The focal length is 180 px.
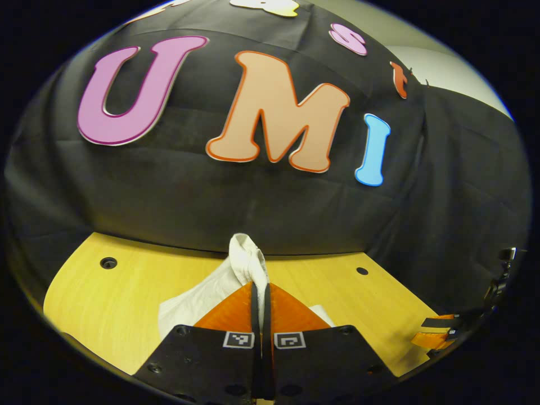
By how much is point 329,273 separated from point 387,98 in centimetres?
72.3

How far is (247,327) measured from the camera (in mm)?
73

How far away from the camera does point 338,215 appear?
1.813 feet

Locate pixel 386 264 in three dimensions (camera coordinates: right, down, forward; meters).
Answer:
(0.608, 0.362, 0.743)

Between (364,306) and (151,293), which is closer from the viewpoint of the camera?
(151,293)

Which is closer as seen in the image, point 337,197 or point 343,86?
point 343,86

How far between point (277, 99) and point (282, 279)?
0.52 metres

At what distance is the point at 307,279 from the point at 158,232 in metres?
0.45

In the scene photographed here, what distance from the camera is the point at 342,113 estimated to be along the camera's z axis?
39.8 centimetres

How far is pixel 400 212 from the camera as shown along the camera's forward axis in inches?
26.89

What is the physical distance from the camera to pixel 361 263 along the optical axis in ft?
2.05

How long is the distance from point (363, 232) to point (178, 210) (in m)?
0.67

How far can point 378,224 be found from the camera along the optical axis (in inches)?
26.12

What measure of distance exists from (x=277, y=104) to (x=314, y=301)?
0.55m

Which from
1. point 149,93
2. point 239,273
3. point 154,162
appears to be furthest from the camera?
point 154,162

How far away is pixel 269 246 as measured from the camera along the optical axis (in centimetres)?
52.0

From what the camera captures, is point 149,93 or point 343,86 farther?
point 343,86

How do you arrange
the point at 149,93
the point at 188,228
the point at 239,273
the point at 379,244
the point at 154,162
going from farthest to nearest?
the point at 379,244
the point at 188,228
the point at 154,162
the point at 149,93
the point at 239,273

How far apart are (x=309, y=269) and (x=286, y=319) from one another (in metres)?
0.50

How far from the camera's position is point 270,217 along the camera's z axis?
1.542 ft

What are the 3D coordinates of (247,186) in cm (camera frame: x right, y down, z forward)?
(-5.1, -4.2, 41.1)

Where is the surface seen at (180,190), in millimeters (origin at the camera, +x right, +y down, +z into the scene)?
(-202, -30, 369)

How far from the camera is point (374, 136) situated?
0.47 m
